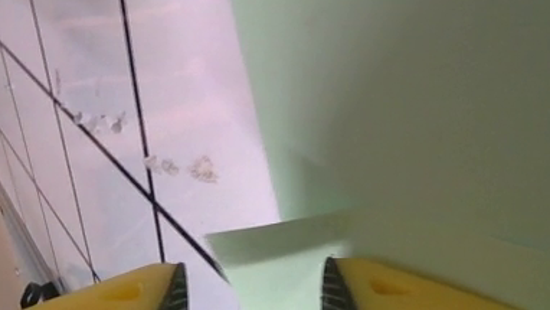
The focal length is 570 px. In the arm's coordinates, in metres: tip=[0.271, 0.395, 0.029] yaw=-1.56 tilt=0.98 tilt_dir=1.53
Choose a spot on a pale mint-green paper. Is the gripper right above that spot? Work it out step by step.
Pale mint-green paper: pixel (271, 264)
Where the gripper would land: (334, 248)
Offset right in the image ≈ -0.017 m
Offset up in the image ≈ -0.015 m
Image right, in the arm's axes = (cos(yaw), sin(yaw)) = (cos(-1.56), sin(-1.56)) = (0.011, -1.000)
Image up, in the arm's axes = (-sin(yaw), cos(yaw)) = (1.000, 0.011)
Move = offset right * image right + offset up * image up = -0.017 * (0.011, -1.000) + (-0.015) * (1.000, 0.011) = (-0.015, 0.017) m
Goal = tip + move = (0.271, 0.395) + (-0.015, 0.017) = (0.256, 0.412) m
Length of the move = sqrt((-0.015)^2 + 0.017^2) = 0.023 m
Lined up (within 0.02 m)? 0.023 >= 0.02, so no
